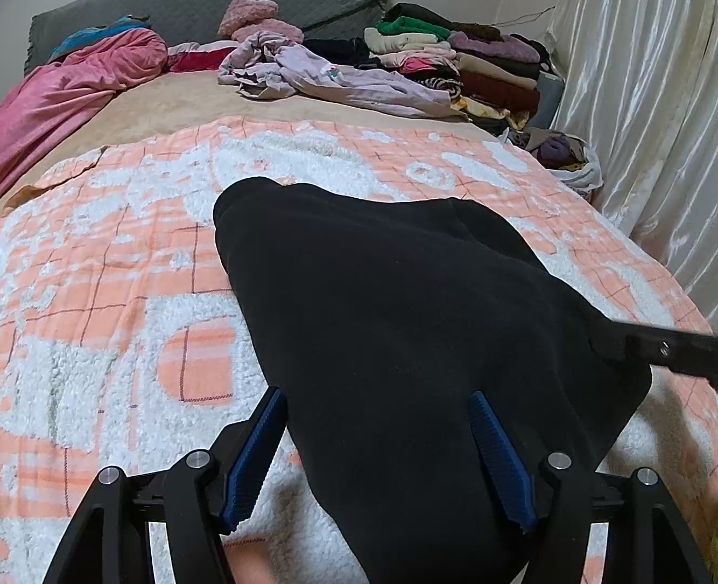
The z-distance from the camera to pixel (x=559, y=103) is 140.2 cm.
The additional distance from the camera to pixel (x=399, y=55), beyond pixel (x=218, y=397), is 114.7 cm.
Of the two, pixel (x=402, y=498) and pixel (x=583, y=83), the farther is pixel (x=583, y=83).
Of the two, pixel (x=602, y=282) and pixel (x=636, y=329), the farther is pixel (x=602, y=282).
